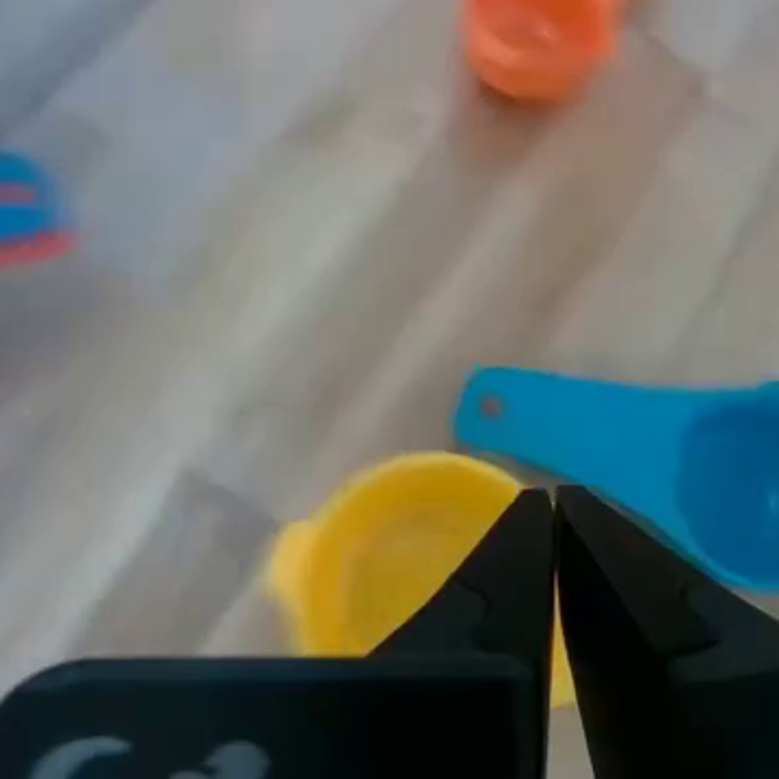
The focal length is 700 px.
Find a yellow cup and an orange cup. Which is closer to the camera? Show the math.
Yellow cup: pixel (366, 559), depth: about 23.3 cm
Orange cup: pixel (539, 42), depth: about 27.9 cm
Depths: 23.3 < 27.9
Answer: yellow cup
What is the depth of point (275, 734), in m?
0.036
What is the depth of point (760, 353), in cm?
28.1
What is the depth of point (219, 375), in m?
0.245
